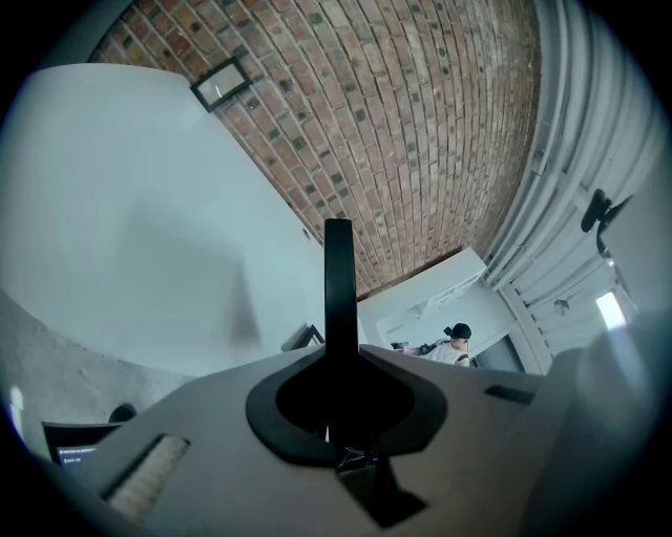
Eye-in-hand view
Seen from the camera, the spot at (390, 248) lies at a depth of 108.7 centimeters.
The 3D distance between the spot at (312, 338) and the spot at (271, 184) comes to 56.4 centimeters.
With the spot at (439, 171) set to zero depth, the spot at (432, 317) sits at 143.9 centimeters.
